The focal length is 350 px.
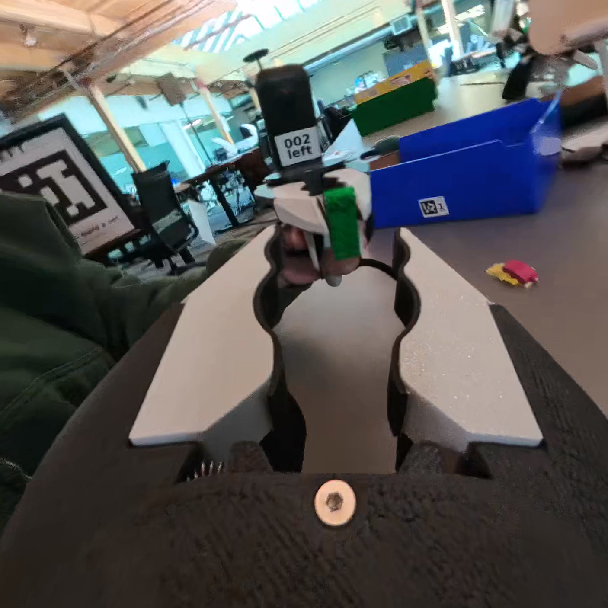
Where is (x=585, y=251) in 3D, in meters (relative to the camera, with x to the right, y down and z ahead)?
(0.271, -0.051, 0.303)

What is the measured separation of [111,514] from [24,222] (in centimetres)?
34.8

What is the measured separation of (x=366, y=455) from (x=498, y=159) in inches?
13.87

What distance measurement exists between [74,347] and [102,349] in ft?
0.072

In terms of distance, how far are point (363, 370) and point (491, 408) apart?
251mm

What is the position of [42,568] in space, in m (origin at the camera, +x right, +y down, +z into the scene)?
(-0.035, 0.035, 0.056)

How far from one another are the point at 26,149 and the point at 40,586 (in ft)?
3.272

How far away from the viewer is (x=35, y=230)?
0.325 meters

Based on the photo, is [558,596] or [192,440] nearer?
[558,596]

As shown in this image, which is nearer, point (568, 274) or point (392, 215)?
point (568, 274)

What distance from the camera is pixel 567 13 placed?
417 millimetres

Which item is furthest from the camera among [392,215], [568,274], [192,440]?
[392,215]

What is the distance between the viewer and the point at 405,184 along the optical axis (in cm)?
47.3

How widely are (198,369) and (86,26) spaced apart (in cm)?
671.6

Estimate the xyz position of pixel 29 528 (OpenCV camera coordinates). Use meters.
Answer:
(-0.039, 0.032, 0.060)

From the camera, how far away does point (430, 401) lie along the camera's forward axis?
0.069 metres

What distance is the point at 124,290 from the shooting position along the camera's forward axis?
1.275 ft

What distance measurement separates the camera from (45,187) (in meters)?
0.820

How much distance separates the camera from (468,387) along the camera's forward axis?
7.0 cm

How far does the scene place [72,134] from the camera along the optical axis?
803 mm

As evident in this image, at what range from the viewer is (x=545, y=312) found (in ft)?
0.884

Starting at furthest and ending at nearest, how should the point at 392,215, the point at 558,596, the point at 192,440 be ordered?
the point at 392,215 → the point at 192,440 → the point at 558,596
